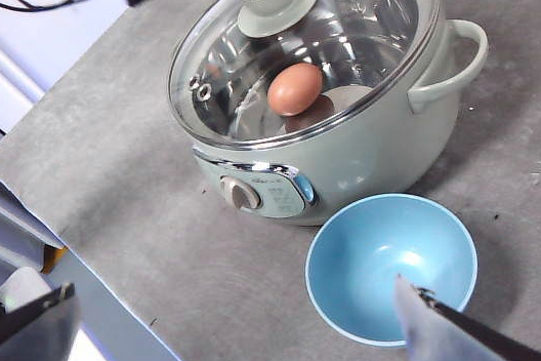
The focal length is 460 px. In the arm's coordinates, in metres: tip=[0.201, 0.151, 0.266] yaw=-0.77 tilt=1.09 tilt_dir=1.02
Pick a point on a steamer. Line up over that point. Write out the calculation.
Steamer: pixel (336, 158)
Going straight down, the gripper lands: below the image
Offset right in the image ≈ 0.018 m
Offset up in the image ≈ 0.181 m
Image right, in the arm's axes = (cos(yaw), sin(yaw)) = (cos(-0.77), sin(-0.77)) = (0.718, -0.696)
Image up, in the arm's axes = (-sin(yaw), cos(yaw)) = (0.696, 0.718)
Move = offset right × image right + offset up × image up = 0.018 × (0.718, -0.696) + 0.181 × (0.696, 0.718) = (0.139, 0.117) m
New position = tip + move = (0.201, 0.151) + (0.139, 0.117) = (0.340, 0.268) m
Length of the move = √(0.139² + 0.117²) = 0.182 m
Already lined up (within 0.02 m)? 0.182 ≥ 0.02, so no
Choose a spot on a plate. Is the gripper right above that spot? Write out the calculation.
Plate: pixel (389, 266)
Going straight down, the gripper lands: below the image
Offset right in the image ≈ 0.035 m
Offset up in the image ≈ 0.139 m
Image right, in the arm's axes = (cos(yaw), sin(yaw)) = (cos(-0.77), sin(-0.77)) = (0.718, -0.696)
Image up, in the arm's axes = (-sin(yaw), cos(yaw)) = (0.696, 0.718)
Move = offset right × image right + offset up × image up = 0.035 × (0.718, -0.696) + 0.139 × (0.696, 0.718) = (0.122, 0.075) m
New position = tip + move = (0.201, 0.151) + (0.122, 0.075) = (0.323, 0.226) m
Length of the move = √(0.122² + 0.075²) = 0.143 m
Lined up (within 0.02 m)? 0.143 ≥ 0.02, so no
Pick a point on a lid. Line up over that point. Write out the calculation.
Lid: pixel (316, 45)
Going straight down, the gripper lands: below the image
Offset right in the image ≈ 0.014 m
Offset up in the image ≈ 0.368 m
Image right, in the arm's axes = (cos(yaw), sin(yaw)) = (cos(-0.77), sin(-0.77)) = (0.718, -0.696)
Image up, in the arm's axes = (-sin(yaw), cos(yaw)) = (0.696, 0.718)
Move = offset right × image right + offset up × image up = 0.014 × (0.718, -0.696) + 0.368 × (0.696, 0.718) = (0.266, 0.254) m
New position = tip + move = (0.201, 0.151) + (0.266, 0.254) = (0.467, 0.405) m
Length of the move = √(0.266² + 0.254²) = 0.368 m
Already lined up (within 0.02 m)? 0.368 ≥ 0.02, so no
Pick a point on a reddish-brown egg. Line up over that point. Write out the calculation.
Reddish-brown egg: pixel (295, 87)
Going straight down, the gripper lands: below the image
Offset right in the image ≈ -0.010 m
Offset up in the image ≈ 0.299 m
Image right, in the arm's axes = (cos(yaw), sin(yaw)) = (cos(-0.77), sin(-0.77)) = (0.718, -0.696)
Image up, in the arm's axes = (-sin(yaw), cos(yaw)) = (0.696, 0.718)
Move = offset right × image right + offset up × image up = -0.010 × (0.718, -0.696) + 0.299 × (0.696, 0.718) = (0.201, 0.222) m
New position = tip + move = (0.201, 0.151) + (0.201, 0.222) = (0.402, 0.373) m
Length of the move = √(0.201² + 0.222²) = 0.299 m
Already lined up (within 0.02 m)? 0.299 ≥ 0.02, so no
